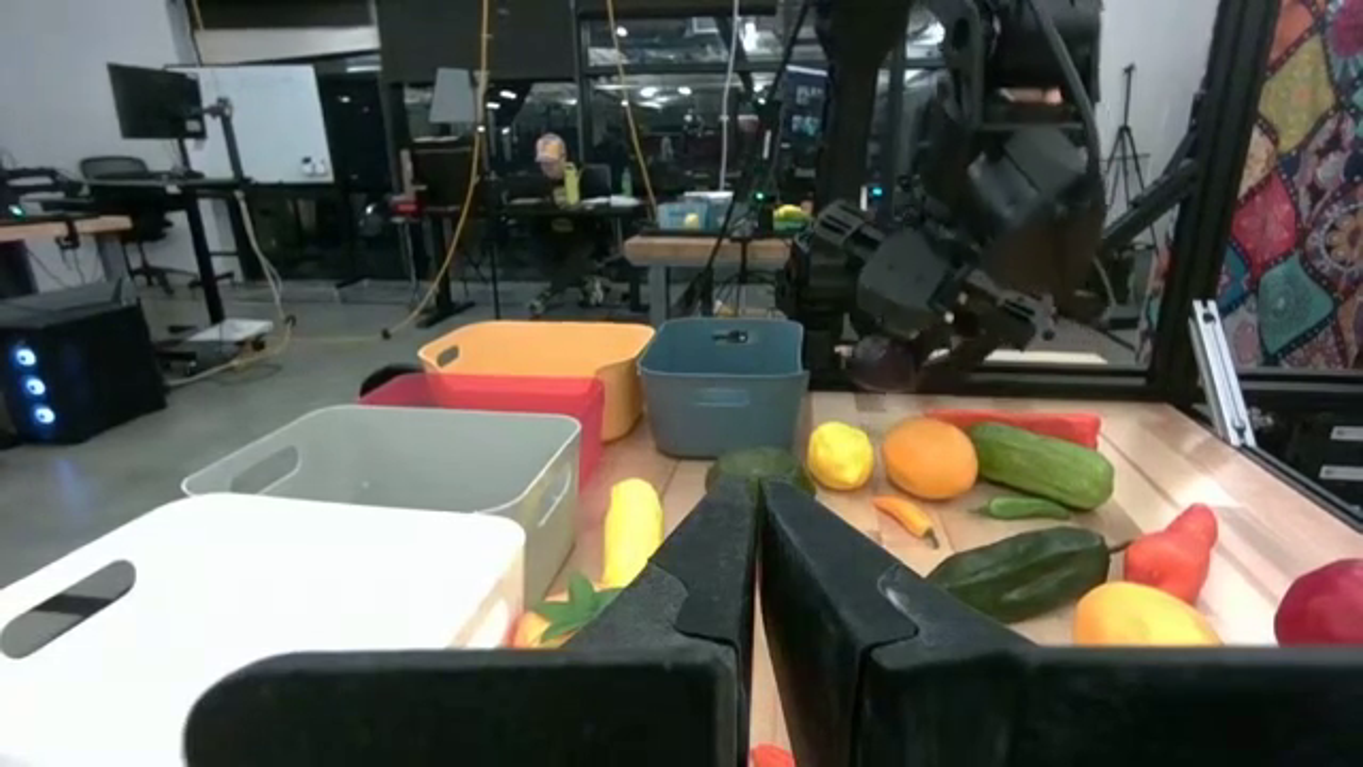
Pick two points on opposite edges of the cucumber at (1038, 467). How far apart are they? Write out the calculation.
Real size ≈ 4.4 cm
Edge pixels: (1030, 493), (1048, 437)
Size in pixels = √((1048 - 1030)² + (493 - 437)²) = 59 px
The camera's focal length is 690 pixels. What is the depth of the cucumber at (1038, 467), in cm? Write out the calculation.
Distance from the camera = focal length × real size / size in pixels = 690 × 4.4 / 59 = 51.5 cm
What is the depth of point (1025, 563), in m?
0.380
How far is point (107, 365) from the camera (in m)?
3.039
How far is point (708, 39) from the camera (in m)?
4.104
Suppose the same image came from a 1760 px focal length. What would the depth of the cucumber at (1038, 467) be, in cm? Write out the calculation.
Distance from the camera = focal length × real size / size in pixels = 1760 × 4.4 / 59 = 131.3 cm
